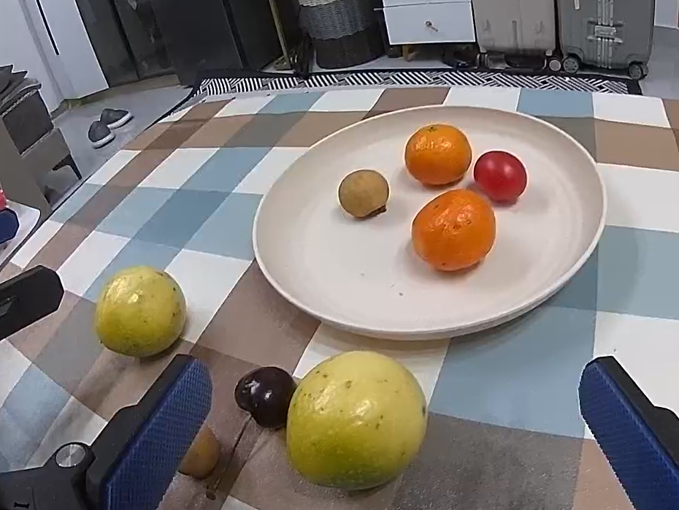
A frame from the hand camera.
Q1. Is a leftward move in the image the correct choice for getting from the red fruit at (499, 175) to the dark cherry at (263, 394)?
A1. Yes

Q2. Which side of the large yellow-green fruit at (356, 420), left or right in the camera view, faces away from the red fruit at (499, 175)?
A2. Left

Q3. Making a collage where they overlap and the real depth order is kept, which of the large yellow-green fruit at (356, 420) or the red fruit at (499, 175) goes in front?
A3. The large yellow-green fruit

